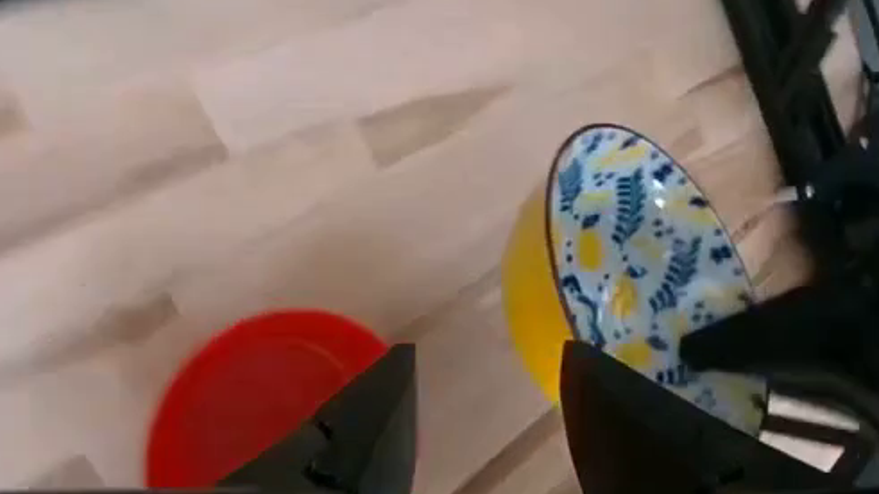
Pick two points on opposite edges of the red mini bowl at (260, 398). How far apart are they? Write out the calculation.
Actual size: about 10.3 cm
Opposite edges: (147, 474), (334, 315)
Size in pixels = sqrt((334 - 147)^2 + (474 - 315)^2) = 245 px
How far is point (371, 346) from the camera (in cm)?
27.4
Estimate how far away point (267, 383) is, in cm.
28.7
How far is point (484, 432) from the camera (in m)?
0.350
